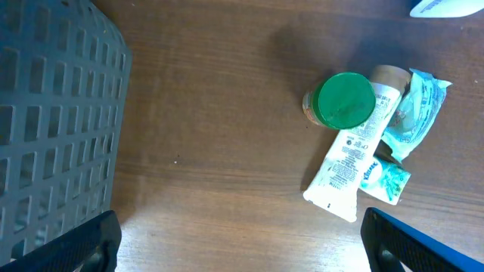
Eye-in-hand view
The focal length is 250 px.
<question>I need to point straight at the grey basket seen at x=66, y=54. How much left/right, how much up/down? Answer in a sentence.</question>
<answer>Lining the jaws up with the grey basket seen at x=66, y=54 requires a translation of 14.7 cm left and 4.5 cm up.</answer>
<question>How far forward of the tool tip is the grey basket seen at x=66, y=54, along the tool axis? Answer in a sentence.</question>
<answer>Projected onto the approach axis, the distance from the fingertips to the grey basket seen at x=66, y=54 comes to 14.1 cm.</answer>
<question>How much space is there between your fingertips and the green packet seen at x=386, y=177? Answer in a sentence.</question>
<answer>The distance from the fingertips to the green packet seen at x=386, y=177 is 31.3 cm.</answer>
<question>Approach-axis distance from fingertips to the green-lidded jar seen at x=338, y=103, please. Answer in a sentence.</question>
<answer>The forward distance from the fingertips along the tool axis to the green-lidded jar seen at x=338, y=103 is 19.6 cm.</answer>
<question>Should the hand be moved left or right to match up with the green-lidded jar seen at x=338, y=103? Answer in a sentence.</question>
<answer>Horizontally, the green-lidded jar seen at x=338, y=103 is offset from the gripper to the right.</answer>
